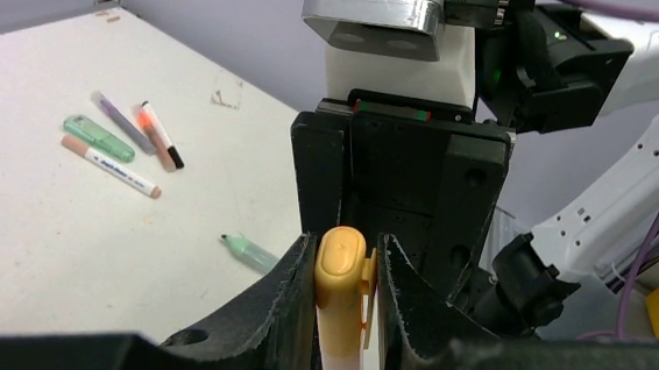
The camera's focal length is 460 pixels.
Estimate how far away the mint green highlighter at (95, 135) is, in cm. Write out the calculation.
Physical size ≈ 8.7 cm
Edges: (67, 118), (133, 157)
Size in pixels = sqrt((133 - 67)^2 + (157 - 118)^2) = 77 px
Depth = focal length * physical size / size in pixels = 460 * 8.7 / 77 = 52.0 cm
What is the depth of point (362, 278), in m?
0.133
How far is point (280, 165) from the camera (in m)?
0.655
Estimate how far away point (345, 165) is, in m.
0.173
